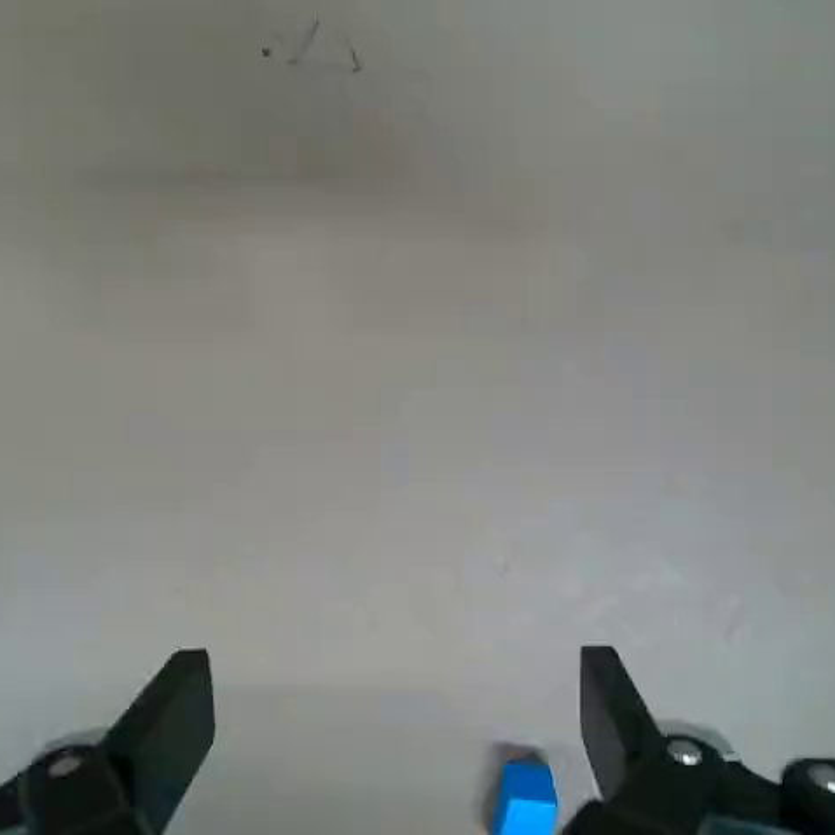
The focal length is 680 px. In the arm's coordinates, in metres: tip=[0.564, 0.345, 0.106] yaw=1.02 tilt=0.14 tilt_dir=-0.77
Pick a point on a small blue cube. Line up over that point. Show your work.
Small blue cube: pixel (528, 795)
Going straight down, the gripper lands at: (424, 502)
Error right in the image ≈ 0.040 m
Error up in the image ≈ -0.119 m
Image right, in the arm's axes = (cos(yaw), sin(yaw)) = (cos(1.02), sin(1.02)) = (0.523, 0.852)
Image up, in the arm's axes = (-sin(yaw), cos(yaw)) = (-0.852, 0.523)
Move = error right × image right + error up × image up = 0.040 × (0.523, 0.852) + (-0.119) × (-0.852, 0.523) = (0.122, -0.028) m
Target = tip + move = (0.564, 0.345) + (0.122, -0.028) = (0.686, 0.317) m
Distance to move = √(0.122² + (-0.028)²) = 0.125 m
Lined up before moving (within 0.02 m)? 0.125 ≥ 0.02, so no
